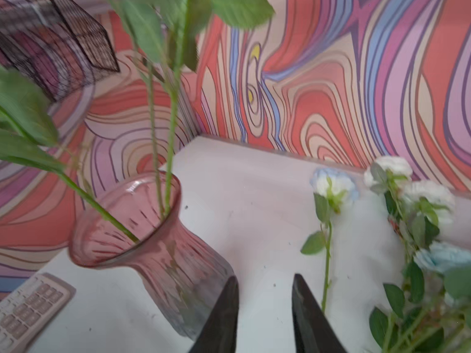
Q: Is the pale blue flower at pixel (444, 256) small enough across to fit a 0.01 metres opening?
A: Nope
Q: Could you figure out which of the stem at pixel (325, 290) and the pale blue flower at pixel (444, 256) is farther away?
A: The stem, it's more distant.
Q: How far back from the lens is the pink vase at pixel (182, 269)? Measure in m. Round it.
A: The depth is 0.22 metres.
